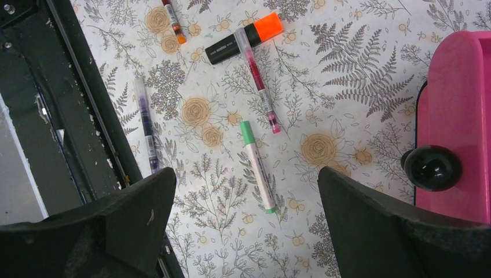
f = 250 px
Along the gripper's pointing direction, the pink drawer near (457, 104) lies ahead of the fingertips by 1.4in.
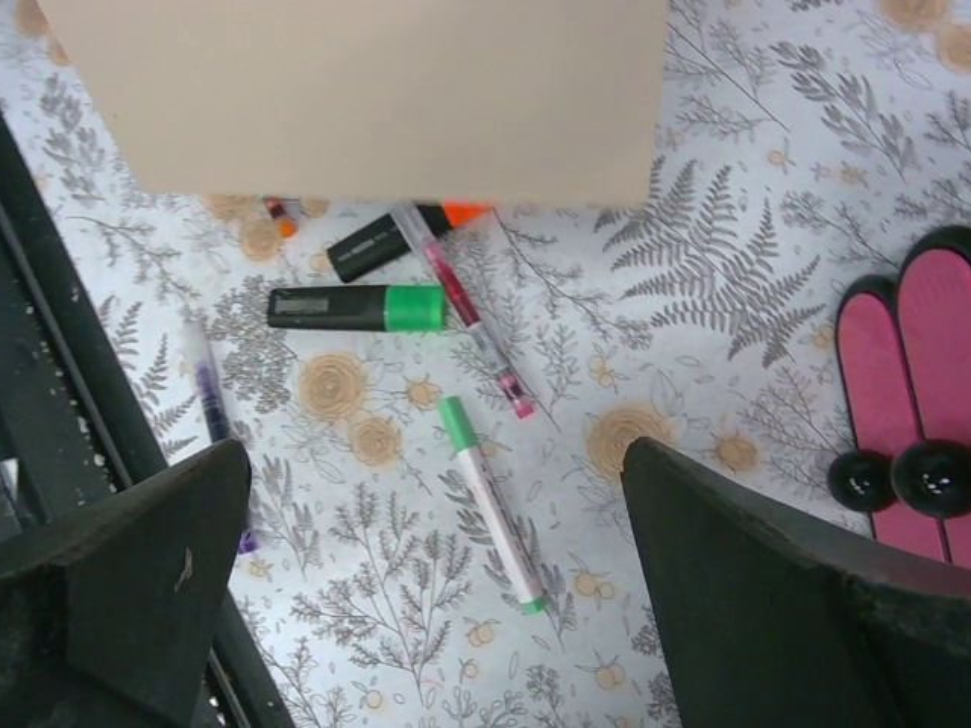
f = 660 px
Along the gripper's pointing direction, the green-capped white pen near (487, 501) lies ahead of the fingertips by 3.6in.
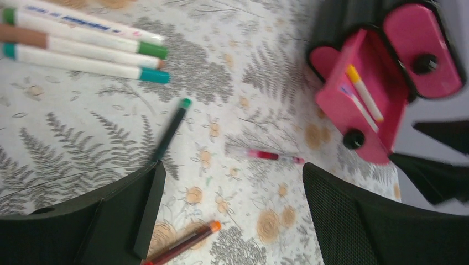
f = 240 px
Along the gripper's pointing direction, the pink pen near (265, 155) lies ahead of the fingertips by 3.8in.
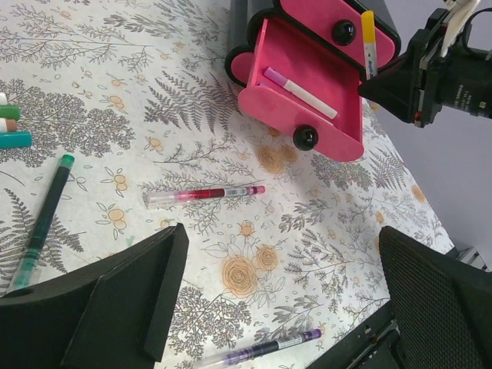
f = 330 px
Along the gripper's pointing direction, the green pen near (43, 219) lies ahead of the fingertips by 2.3in.
